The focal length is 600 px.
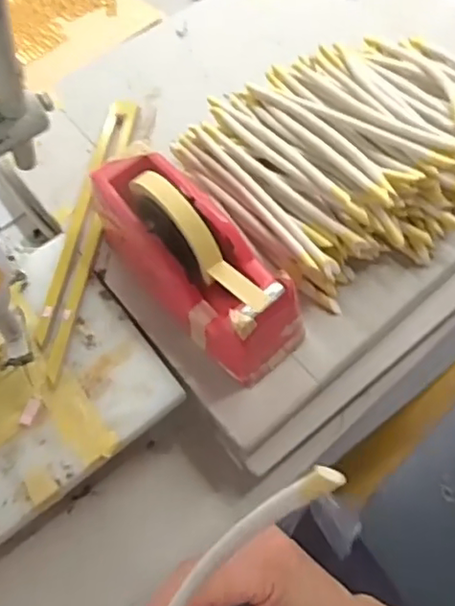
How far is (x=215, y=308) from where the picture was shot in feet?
1.557

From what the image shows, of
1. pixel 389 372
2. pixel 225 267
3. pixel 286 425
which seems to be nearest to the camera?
pixel 225 267

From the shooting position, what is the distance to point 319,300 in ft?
1.713

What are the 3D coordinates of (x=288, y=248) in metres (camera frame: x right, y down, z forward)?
(0.051, -0.047, 0.502)

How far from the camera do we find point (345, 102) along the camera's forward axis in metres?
0.518

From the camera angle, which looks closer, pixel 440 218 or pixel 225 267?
pixel 225 267

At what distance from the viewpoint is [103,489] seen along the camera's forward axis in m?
0.533

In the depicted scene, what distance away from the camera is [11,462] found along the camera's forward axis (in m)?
0.481

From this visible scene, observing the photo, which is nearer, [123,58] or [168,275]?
[168,275]

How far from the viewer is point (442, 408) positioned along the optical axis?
133.2cm

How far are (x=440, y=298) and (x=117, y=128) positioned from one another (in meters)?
0.364

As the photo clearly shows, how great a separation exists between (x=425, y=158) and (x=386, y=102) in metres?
0.072

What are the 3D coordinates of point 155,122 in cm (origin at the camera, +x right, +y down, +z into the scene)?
(-7.8, -19.6, 62.2)

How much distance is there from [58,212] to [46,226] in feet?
0.219

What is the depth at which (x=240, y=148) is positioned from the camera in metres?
0.524

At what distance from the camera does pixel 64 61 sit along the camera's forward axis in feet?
2.378

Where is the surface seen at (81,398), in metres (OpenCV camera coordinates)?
(-0.118, 0.074, 0.499)

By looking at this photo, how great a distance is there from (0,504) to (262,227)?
29.7 cm

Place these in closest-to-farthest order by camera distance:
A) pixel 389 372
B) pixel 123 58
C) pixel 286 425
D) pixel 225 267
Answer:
pixel 225 267, pixel 286 425, pixel 389 372, pixel 123 58

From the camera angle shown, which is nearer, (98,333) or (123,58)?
(98,333)

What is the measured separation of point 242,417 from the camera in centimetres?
48.8

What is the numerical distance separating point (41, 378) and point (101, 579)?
0.163 metres

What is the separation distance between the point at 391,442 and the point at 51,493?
946mm
